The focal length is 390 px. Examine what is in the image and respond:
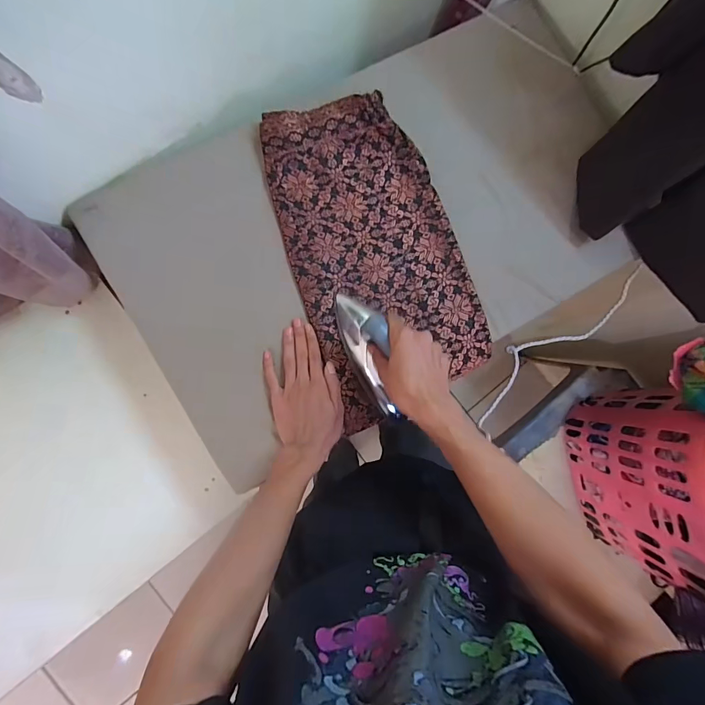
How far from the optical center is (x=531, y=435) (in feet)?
3.31

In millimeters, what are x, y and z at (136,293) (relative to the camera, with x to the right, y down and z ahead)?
(-328, -89, 603)

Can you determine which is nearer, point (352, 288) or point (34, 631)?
point (352, 288)

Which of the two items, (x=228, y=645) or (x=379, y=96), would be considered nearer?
(x=228, y=645)

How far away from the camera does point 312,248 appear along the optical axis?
0.58m

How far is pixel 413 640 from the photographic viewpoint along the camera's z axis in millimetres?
264

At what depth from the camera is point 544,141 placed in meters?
0.64

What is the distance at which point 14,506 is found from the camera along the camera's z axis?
2.310 ft

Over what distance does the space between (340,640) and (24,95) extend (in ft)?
1.74

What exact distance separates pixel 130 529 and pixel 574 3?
1229 millimetres

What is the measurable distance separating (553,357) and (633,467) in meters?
0.80

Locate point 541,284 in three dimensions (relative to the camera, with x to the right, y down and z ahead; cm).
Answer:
(29.7, -10.7, 62.0)

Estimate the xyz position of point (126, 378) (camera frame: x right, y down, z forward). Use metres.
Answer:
(-0.446, 0.052, 0.786)

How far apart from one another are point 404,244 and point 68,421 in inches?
27.10

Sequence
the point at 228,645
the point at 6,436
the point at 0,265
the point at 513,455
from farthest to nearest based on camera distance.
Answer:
1. the point at 513,455
2. the point at 6,436
3. the point at 0,265
4. the point at 228,645

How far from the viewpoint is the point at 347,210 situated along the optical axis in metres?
0.60

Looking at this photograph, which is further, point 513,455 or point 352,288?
point 513,455

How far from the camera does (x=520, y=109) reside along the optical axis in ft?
2.08

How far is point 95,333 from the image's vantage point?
0.73 meters

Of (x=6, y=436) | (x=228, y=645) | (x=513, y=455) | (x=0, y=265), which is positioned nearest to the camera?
(x=228, y=645)

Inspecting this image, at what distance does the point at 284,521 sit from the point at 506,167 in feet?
2.03

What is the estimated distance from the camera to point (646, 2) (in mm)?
549

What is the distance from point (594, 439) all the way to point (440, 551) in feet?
2.14
